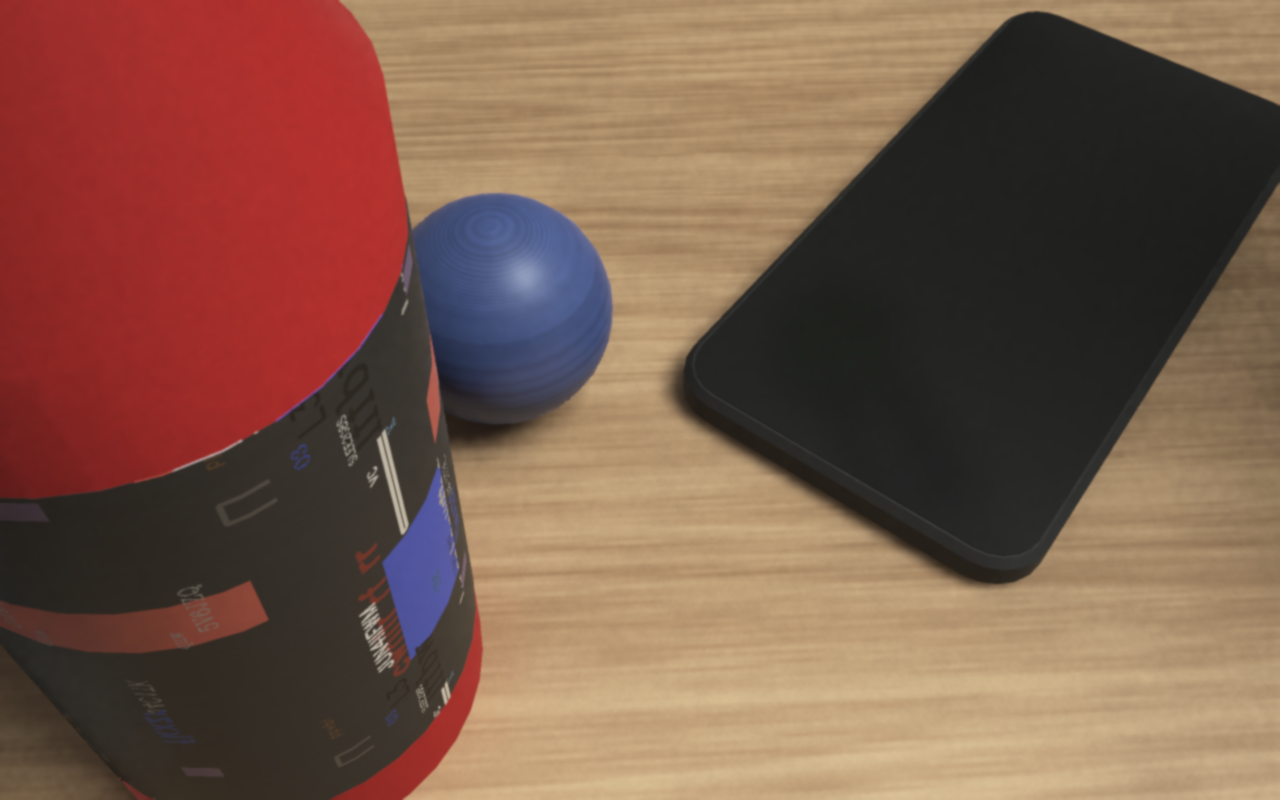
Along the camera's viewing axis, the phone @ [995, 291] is 25 cm out.
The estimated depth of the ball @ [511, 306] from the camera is 20 cm.
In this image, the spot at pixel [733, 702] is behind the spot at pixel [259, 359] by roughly 10 cm.
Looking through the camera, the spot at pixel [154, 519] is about 11 cm away.
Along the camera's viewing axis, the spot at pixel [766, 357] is 24 cm out.
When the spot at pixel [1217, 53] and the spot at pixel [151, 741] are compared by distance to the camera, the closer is the spot at pixel [151, 741].
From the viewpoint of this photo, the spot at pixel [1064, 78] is 29 cm away.
